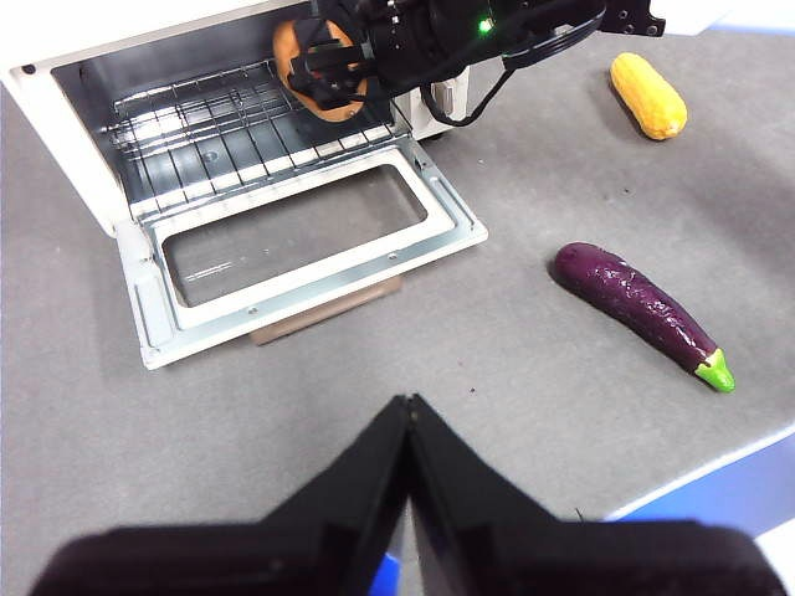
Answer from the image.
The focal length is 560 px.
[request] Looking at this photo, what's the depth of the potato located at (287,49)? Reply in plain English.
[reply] In this image, the depth of the potato located at (287,49) is roughly 45 centimetres.
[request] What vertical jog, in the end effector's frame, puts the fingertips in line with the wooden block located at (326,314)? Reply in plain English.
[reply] The gripper's vertical error to the wooden block located at (326,314), expressed in its own frame, is 11 centimetres down.
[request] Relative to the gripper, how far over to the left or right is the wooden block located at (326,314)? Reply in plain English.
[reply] Seen from the wrist camera, the wooden block located at (326,314) is offset from the fingertips by 7 centimetres to the left.
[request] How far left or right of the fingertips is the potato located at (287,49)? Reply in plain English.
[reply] Measured left/right from the fingertips, the potato located at (287,49) sits 10 centimetres to the left.
